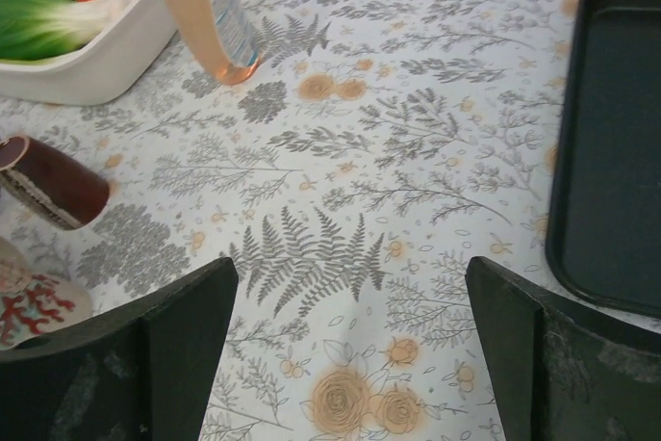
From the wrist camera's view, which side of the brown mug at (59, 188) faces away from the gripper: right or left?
left

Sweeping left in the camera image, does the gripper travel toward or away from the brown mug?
toward

